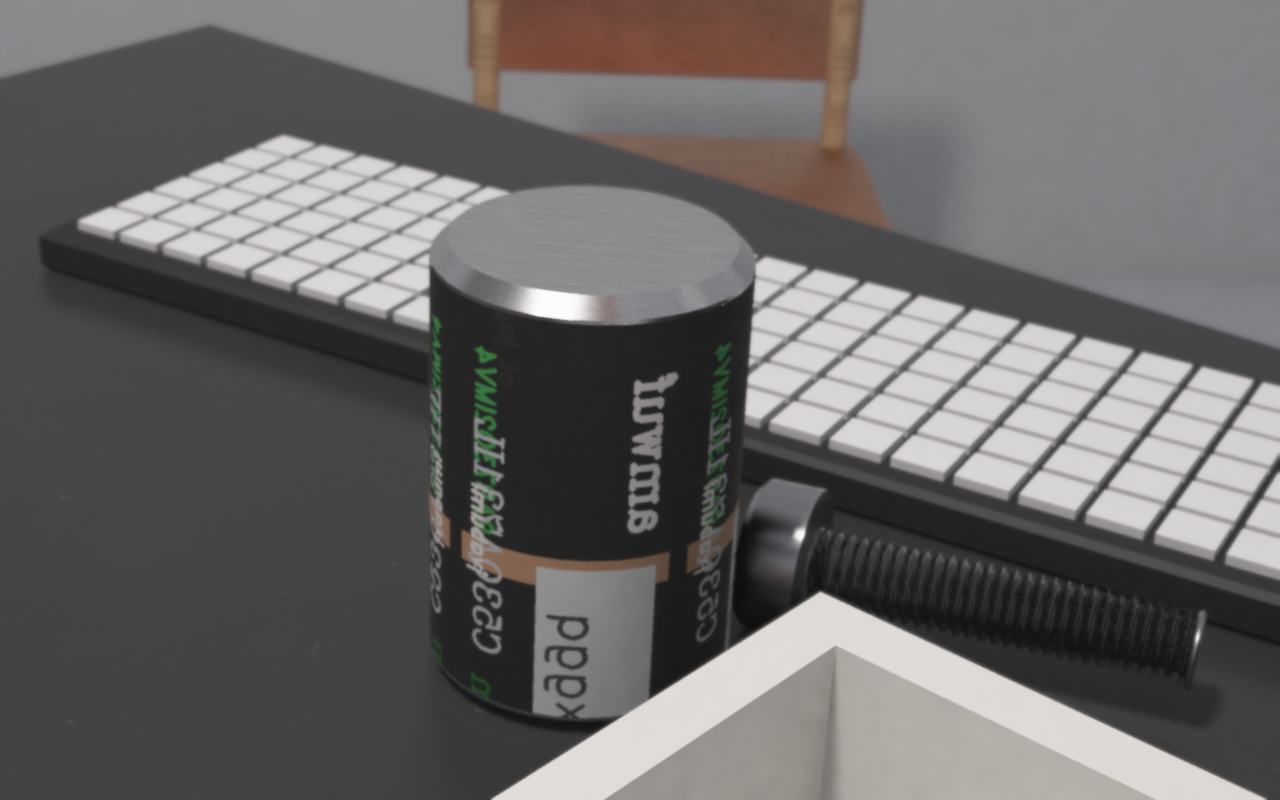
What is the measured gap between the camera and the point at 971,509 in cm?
55.6

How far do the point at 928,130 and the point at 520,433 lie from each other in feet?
8.702

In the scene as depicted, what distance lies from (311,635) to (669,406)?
12.4cm

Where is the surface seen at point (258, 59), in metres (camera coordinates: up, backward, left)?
(0.155, -0.933, 0.174)

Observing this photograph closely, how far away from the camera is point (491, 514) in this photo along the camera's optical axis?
45.8 cm

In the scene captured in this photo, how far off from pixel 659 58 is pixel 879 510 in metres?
1.671

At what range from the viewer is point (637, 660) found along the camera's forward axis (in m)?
0.471

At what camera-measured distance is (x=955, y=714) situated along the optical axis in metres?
0.365

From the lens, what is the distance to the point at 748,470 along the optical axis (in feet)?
1.929

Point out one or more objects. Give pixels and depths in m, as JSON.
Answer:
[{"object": "keyboard", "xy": [823, 379], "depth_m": 0.616}]

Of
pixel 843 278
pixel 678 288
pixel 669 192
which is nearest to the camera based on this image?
pixel 678 288

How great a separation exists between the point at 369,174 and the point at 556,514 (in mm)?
334

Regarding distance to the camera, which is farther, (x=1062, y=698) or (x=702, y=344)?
(x=1062, y=698)

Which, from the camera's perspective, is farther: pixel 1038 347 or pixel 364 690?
pixel 1038 347

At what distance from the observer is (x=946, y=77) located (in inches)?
117.78

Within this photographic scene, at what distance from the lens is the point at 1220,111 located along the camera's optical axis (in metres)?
3.032

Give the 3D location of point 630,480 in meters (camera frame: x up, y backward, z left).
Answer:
(-0.018, -0.449, 0.002)

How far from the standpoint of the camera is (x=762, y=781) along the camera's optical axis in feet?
1.230
